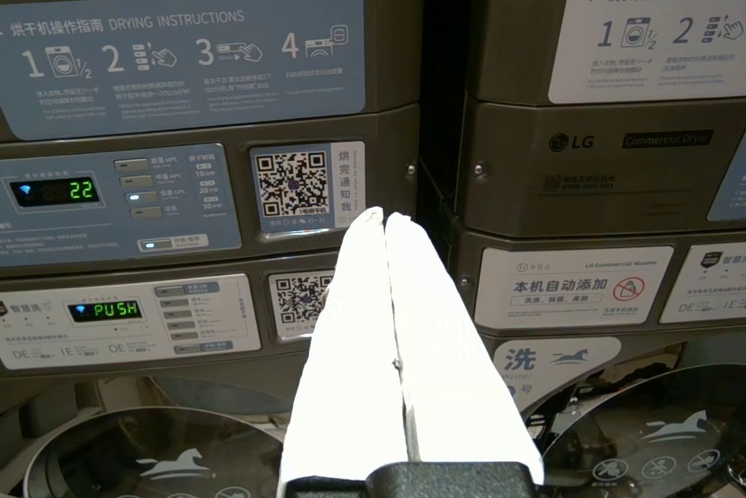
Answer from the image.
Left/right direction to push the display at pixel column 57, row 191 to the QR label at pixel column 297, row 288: right.
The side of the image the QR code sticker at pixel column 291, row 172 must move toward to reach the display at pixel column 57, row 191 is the left.
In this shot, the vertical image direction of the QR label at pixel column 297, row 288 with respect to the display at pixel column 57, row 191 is down.
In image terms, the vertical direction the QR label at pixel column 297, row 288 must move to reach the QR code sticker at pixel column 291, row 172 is up.
